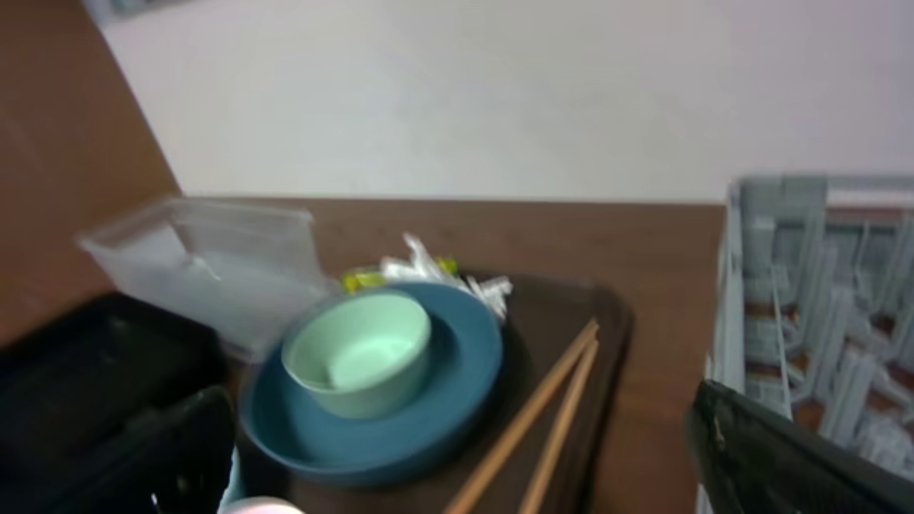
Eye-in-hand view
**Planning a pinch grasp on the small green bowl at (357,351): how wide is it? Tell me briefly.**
The estimated width of the small green bowl at (357,351) is 11.2 centimetres.

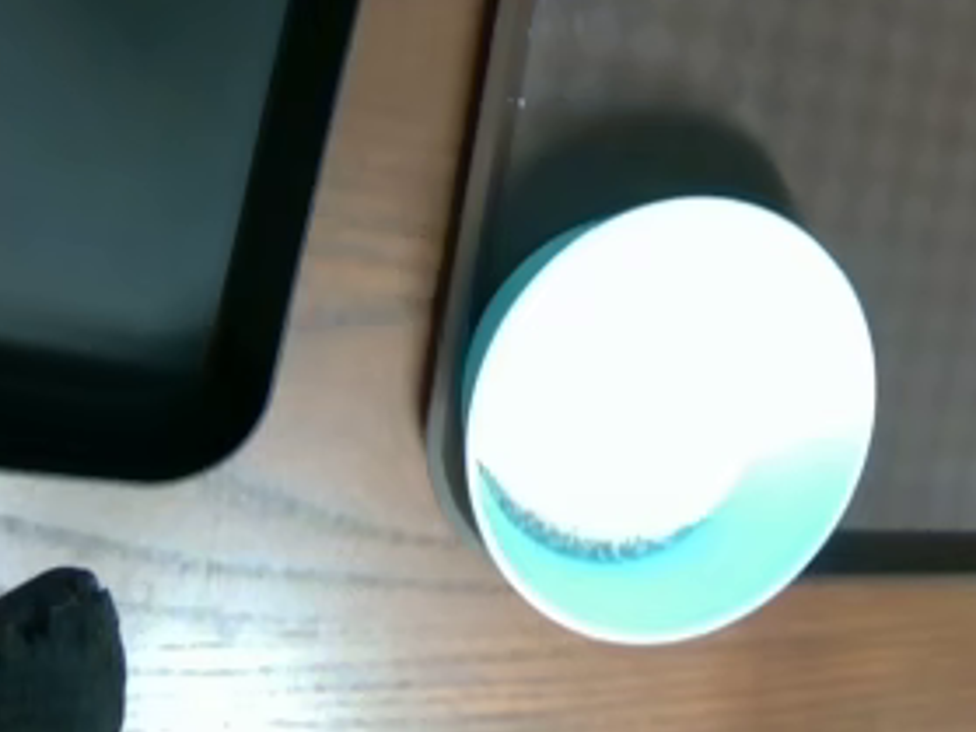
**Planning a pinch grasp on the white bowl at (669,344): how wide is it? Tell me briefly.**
The estimated width of the white bowl at (669,344) is 11.6 centimetres.

